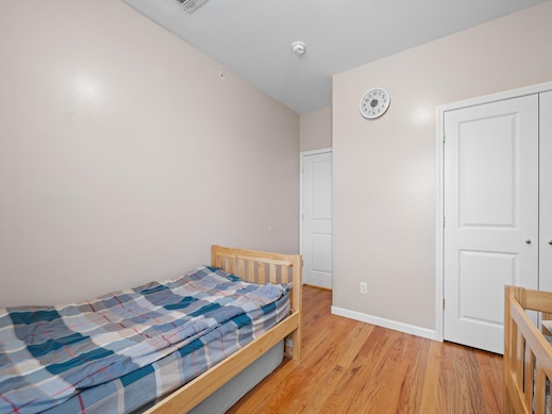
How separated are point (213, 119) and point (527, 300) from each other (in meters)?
2.54

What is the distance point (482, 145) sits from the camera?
165 cm

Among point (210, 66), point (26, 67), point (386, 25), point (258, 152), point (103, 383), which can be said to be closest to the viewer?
point (103, 383)

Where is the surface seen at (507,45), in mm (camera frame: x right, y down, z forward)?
(1723, -1193, 1582)

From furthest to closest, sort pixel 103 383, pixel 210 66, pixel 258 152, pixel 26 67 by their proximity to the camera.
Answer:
pixel 258 152
pixel 210 66
pixel 26 67
pixel 103 383

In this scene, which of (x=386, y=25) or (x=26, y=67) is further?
(x=386, y=25)

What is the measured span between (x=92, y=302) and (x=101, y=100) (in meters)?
1.30

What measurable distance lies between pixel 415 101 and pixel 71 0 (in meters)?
2.52

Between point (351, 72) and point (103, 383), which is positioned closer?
point (103, 383)

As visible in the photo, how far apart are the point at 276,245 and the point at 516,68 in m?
2.75

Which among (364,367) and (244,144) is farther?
(244,144)

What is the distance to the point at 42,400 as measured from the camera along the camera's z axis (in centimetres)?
78

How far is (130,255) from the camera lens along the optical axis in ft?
5.95

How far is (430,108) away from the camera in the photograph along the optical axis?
6.22 feet

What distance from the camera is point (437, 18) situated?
1674mm

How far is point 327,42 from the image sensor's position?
79.4 inches

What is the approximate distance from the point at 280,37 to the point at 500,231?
91.6 inches

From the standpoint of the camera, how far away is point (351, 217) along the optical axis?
2.33m

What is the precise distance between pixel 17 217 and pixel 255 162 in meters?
1.89

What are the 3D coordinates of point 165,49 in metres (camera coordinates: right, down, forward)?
(-0.86, -1.26, 2.03)

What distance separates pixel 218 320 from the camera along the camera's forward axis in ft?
4.15

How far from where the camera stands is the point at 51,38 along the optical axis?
1.55 metres

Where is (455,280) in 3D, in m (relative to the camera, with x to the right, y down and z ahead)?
(1.47, 0.60, 1.74)
